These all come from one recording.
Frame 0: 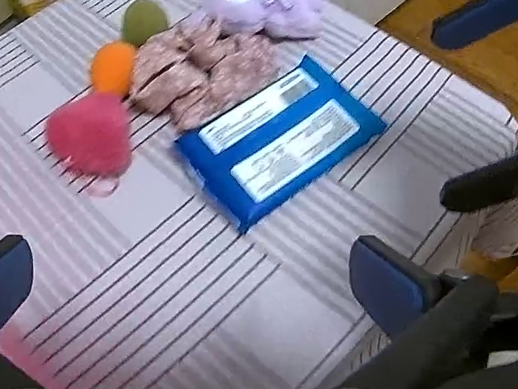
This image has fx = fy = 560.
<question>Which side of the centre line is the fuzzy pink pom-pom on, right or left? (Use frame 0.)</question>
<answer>Left</answer>
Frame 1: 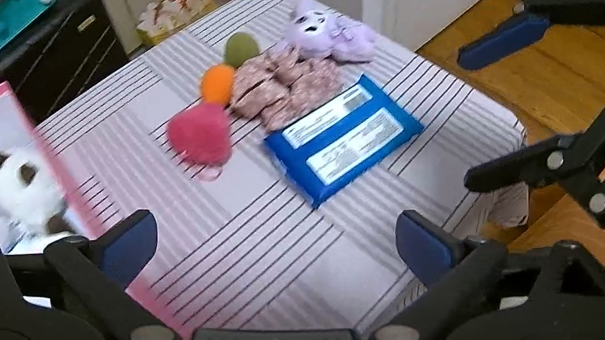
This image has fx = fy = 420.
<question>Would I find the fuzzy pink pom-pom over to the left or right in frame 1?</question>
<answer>Left</answer>
